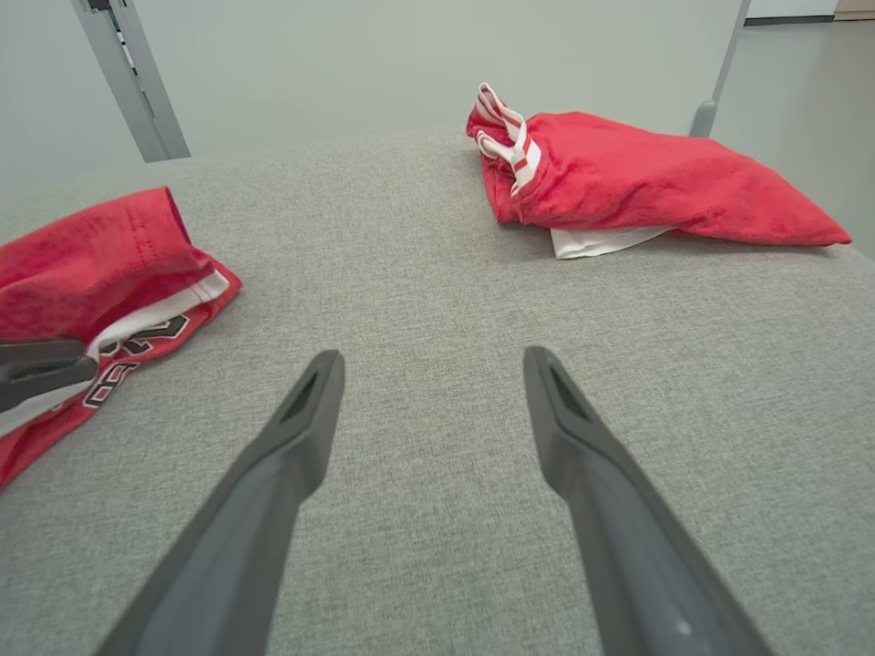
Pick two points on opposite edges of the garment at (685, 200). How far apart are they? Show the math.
Actual size: about 23.2 cm
Opposite edges: (480, 150), (849, 241)
Apparent size = sqrt((849 - 480)^2 + (241 - 150)^2) = 380 px
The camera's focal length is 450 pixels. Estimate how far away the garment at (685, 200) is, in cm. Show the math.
Distance = focal length * actual size / apparent size = 450 * 23.2 / 380 = 27.5 cm
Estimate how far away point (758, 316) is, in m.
0.227
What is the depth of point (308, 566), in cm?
15.4
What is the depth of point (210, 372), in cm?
20.6
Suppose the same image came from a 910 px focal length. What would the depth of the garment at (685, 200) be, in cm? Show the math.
Distance = focal length * actual size / apparent size = 910 * 23.2 / 380 = 55.6 cm
